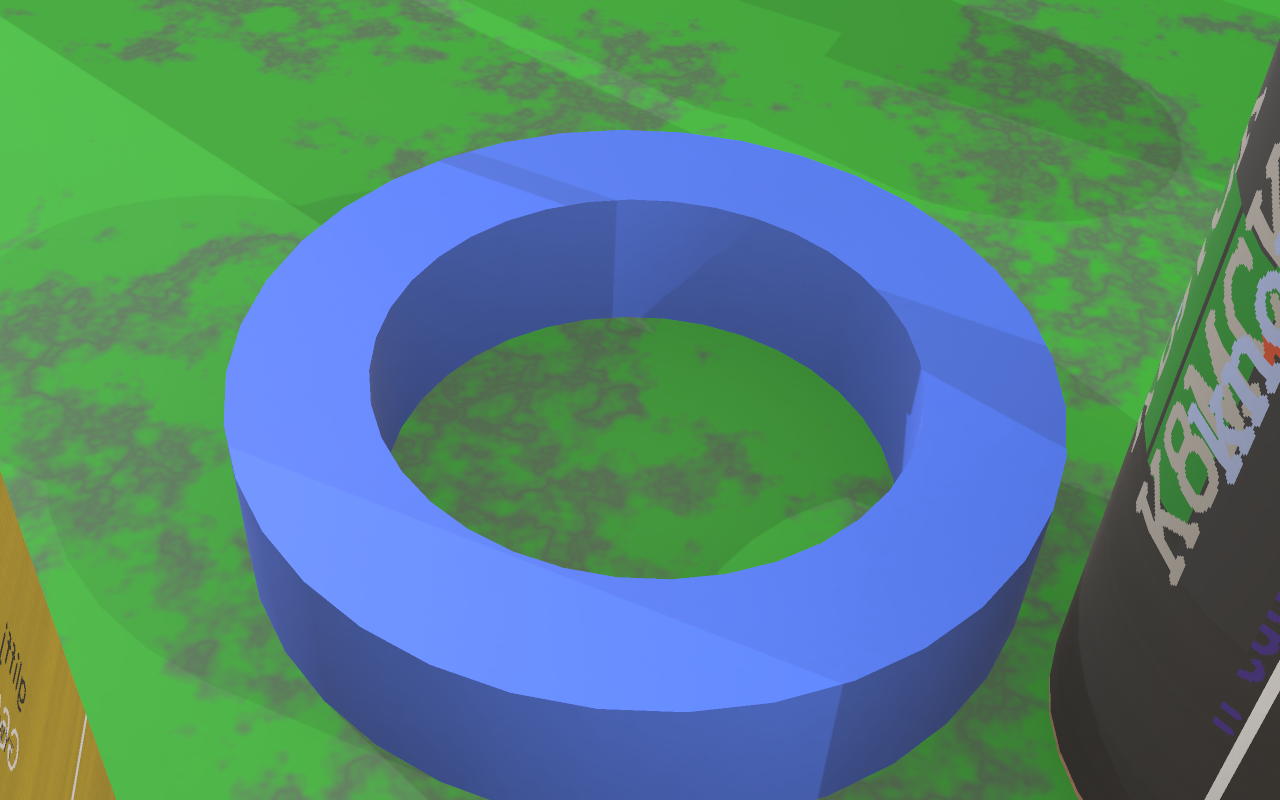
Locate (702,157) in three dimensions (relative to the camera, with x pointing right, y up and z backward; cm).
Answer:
(1.0, 3.9, -25.0)

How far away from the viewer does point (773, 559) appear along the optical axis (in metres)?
0.22

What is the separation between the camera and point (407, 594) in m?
0.18

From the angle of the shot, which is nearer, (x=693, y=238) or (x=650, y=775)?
(x=650, y=775)

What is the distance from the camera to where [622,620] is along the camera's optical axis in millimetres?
182

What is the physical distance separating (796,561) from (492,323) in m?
0.08

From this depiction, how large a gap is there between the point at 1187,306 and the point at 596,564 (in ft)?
0.30

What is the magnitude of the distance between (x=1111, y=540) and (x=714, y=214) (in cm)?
8.9

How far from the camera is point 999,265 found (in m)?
0.27

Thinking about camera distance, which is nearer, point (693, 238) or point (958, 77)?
point (693, 238)

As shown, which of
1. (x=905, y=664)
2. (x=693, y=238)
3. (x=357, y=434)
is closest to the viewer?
(x=905, y=664)

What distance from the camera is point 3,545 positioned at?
12.0 centimetres

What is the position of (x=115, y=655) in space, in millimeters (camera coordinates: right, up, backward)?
(-69, -34, -204)

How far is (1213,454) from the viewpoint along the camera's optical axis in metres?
0.15

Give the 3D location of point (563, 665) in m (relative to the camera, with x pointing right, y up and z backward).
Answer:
(-0.009, -0.030, -0.177)

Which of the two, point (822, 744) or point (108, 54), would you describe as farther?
point (108, 54)

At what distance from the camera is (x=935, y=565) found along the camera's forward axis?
0.19m

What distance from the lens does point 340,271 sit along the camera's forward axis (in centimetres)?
22.5

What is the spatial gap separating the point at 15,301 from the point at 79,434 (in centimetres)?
3.5

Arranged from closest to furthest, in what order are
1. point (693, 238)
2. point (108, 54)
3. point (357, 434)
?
point (357, 434)
point (693, 238)
point (108, 54)

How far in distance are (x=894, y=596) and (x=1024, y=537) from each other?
0.066 feet

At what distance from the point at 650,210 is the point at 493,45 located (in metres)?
0.09

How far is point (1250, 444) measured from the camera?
0.14 meters
